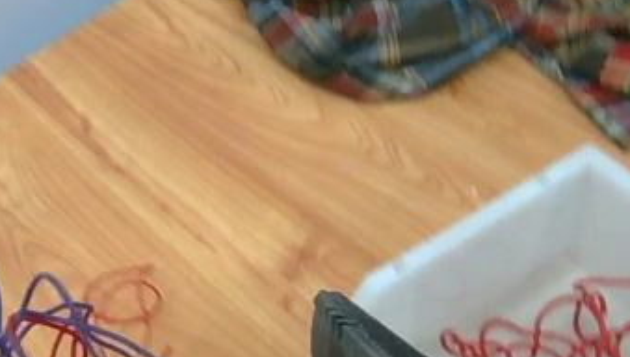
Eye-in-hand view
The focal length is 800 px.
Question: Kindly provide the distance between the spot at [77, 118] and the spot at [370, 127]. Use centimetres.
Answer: about 22.3 centimetres

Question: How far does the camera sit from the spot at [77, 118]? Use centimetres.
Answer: about 60.0 centimetres

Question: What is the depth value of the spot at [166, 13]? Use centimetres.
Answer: about 67.7 centimetres

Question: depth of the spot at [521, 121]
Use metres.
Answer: about 0.560 metres

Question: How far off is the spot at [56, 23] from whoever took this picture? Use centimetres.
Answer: about 71.2 centimetres

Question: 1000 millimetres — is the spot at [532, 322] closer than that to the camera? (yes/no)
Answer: yes

